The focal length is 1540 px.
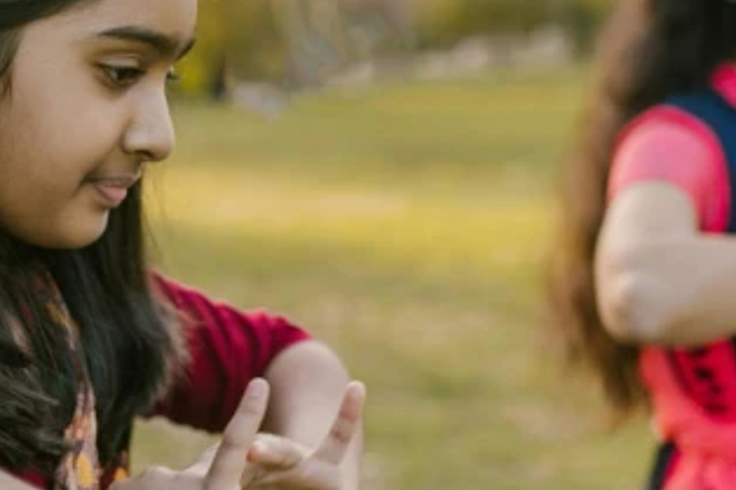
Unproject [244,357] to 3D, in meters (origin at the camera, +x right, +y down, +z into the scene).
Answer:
(-0.15, 0.14, 1.87)

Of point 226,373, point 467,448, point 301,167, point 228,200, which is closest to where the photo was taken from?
point 226,373

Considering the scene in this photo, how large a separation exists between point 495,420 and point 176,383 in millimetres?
5910

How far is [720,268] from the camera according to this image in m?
2.21

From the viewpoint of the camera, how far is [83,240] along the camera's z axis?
1435 millimetres

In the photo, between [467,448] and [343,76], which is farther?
[343,76]

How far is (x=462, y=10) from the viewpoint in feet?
185

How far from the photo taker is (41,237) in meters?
1.43

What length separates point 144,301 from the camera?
1735 millimetres

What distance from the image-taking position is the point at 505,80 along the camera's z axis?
45.6 meters

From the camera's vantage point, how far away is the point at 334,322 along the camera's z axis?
10.1 metres

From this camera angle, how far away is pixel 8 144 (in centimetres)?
136

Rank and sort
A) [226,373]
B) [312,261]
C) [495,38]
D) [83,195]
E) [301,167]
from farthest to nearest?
[495,38]
[301,167]
[312,261]
[226,373]
[83,195]

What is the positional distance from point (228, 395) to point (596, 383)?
122cm

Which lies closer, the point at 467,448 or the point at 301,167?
the point at 467,448

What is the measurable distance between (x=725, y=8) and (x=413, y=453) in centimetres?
455

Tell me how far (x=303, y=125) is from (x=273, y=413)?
30.4 m

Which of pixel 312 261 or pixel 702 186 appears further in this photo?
pixel 312 261

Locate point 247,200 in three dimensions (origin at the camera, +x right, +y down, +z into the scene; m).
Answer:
(-1.42, -0.52, 18.01)

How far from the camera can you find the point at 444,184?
63.6 feet

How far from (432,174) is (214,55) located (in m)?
18.0

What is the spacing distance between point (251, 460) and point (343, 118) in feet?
106

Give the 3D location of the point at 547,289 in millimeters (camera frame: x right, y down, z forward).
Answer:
(338, 85, 2930)
